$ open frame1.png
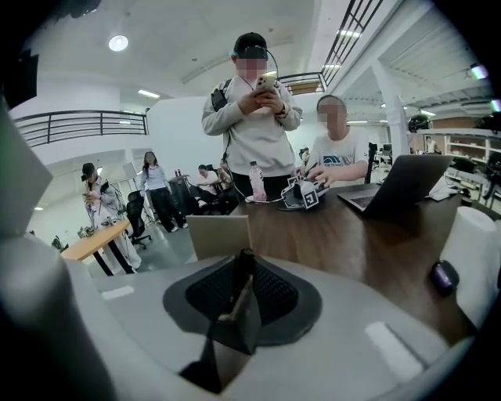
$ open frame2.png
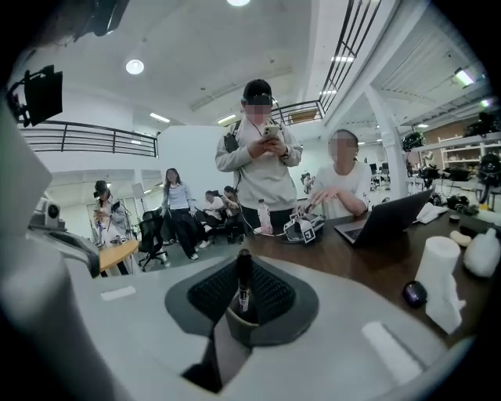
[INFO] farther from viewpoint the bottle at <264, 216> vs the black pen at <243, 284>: The bottle
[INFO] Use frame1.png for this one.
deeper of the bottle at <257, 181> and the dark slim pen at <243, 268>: The bottle
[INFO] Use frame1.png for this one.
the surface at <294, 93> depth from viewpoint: 3.01 metres
